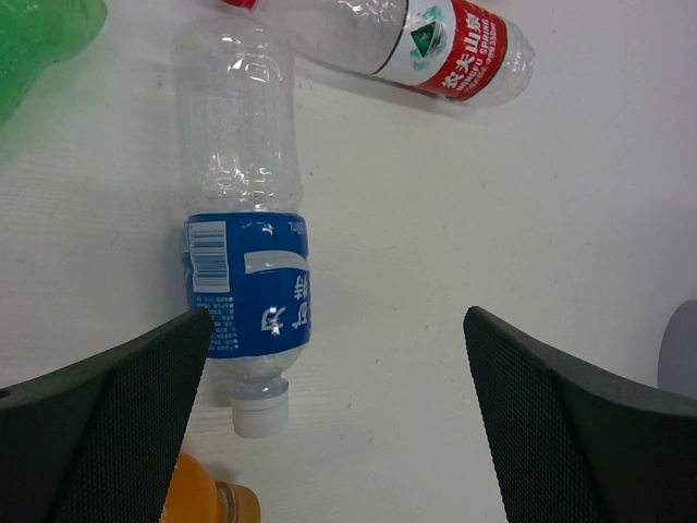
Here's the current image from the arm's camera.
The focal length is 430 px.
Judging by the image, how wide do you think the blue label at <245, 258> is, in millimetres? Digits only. 60
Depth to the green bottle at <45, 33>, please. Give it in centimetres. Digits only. 17.8
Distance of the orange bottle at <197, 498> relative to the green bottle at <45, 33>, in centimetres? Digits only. 21.4
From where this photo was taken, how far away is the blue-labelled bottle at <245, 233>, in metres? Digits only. 0.198
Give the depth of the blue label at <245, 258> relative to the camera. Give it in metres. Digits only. 0.198
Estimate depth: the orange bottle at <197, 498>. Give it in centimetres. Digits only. 19.4
